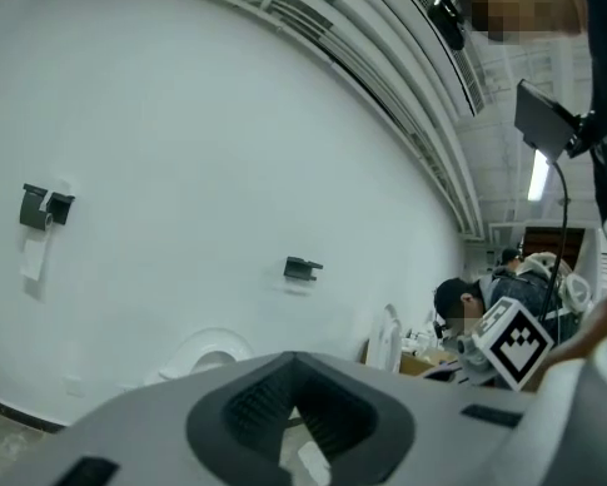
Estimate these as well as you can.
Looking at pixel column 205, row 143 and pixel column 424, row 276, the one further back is pixel column 424, row 276.
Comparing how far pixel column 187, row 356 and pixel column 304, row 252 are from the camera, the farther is pixel column 304, row 252.
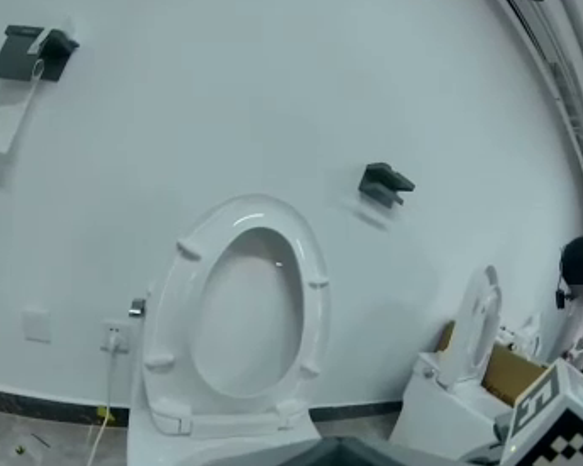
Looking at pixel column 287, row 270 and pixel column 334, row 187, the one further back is pixel column 334, row 187.
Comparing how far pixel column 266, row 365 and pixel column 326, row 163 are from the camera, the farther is pixel column 326, row 163.
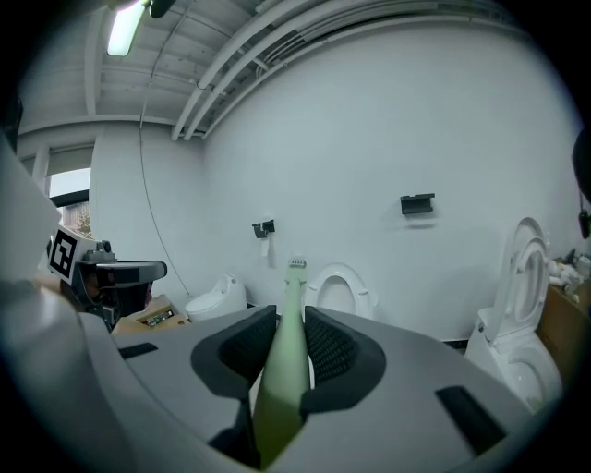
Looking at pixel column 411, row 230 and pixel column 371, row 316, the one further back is pixel column 411, row 230.
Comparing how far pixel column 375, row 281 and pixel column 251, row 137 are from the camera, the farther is pixel column 251, row 137.
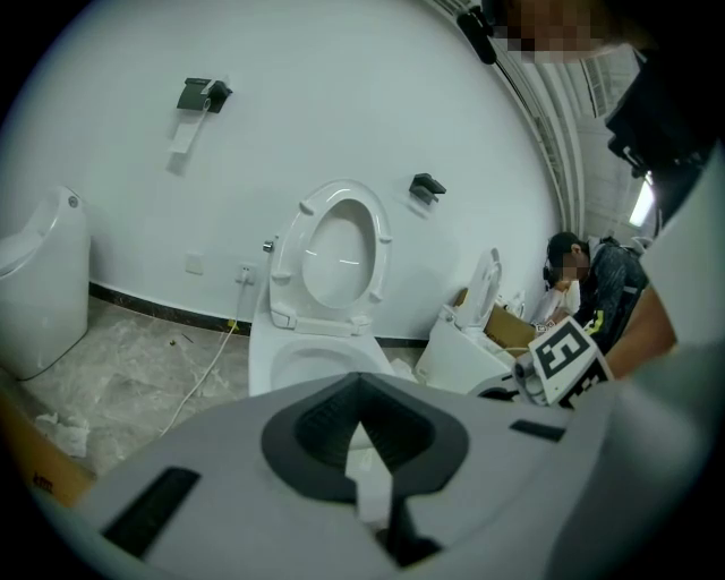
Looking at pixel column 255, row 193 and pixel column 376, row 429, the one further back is pixel column 255, row 193.
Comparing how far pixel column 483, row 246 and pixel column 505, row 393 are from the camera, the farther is pixel column 483, row 246.
